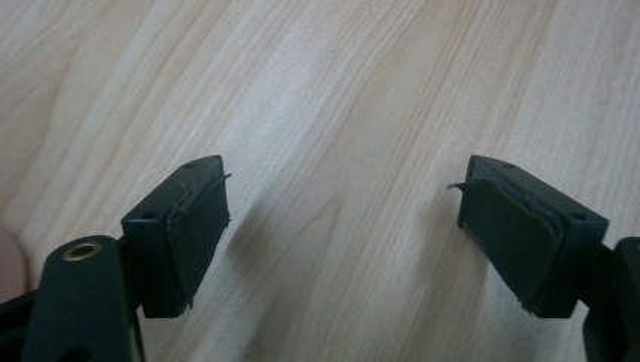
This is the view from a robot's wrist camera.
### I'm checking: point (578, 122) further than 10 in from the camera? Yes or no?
No

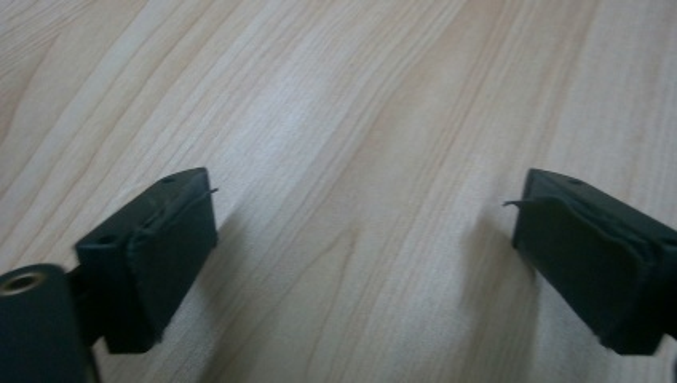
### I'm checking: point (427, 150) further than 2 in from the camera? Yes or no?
Yes

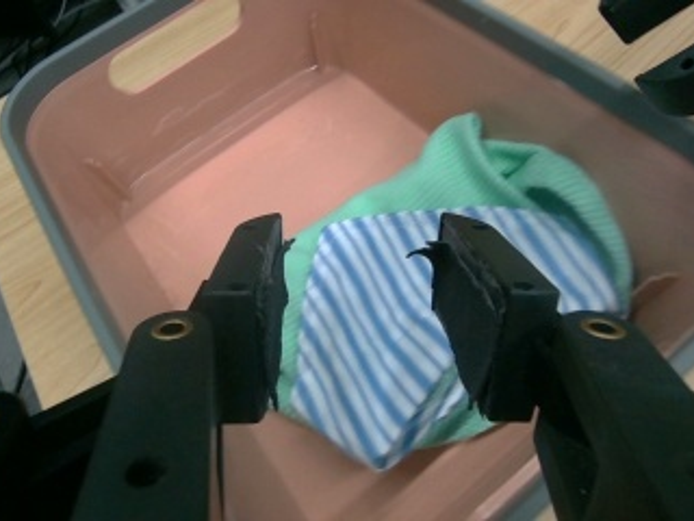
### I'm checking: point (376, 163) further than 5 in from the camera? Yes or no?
Yes

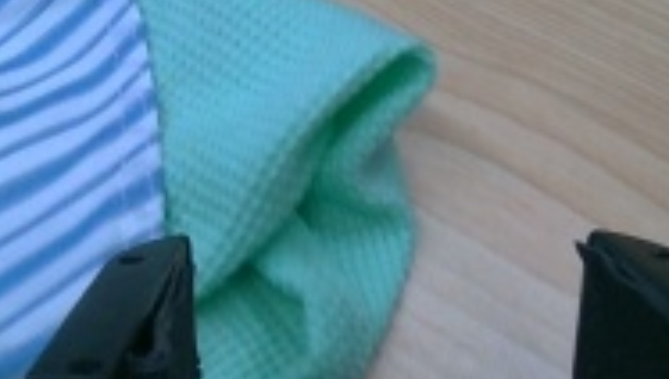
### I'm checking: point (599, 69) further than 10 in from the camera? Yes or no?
No

